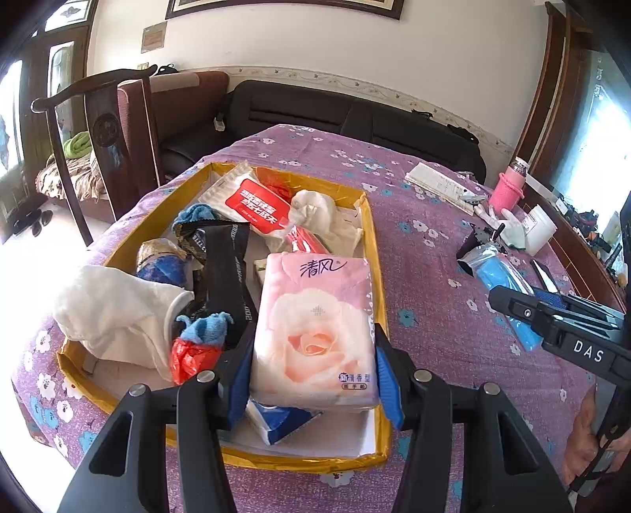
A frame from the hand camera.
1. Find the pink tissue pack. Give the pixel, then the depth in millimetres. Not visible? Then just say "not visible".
(x=315, y=327), 102 mm
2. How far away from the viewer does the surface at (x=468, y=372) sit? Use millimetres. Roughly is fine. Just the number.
193
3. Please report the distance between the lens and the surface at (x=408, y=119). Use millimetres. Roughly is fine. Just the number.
1305
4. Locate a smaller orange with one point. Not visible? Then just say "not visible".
not visible
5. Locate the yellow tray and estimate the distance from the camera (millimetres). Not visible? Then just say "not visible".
(x=369, y=237), 260 mm
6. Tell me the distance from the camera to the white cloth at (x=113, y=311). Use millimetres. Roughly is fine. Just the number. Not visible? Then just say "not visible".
118
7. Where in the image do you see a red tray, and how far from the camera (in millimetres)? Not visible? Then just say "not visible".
not visible
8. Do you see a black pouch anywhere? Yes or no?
yes
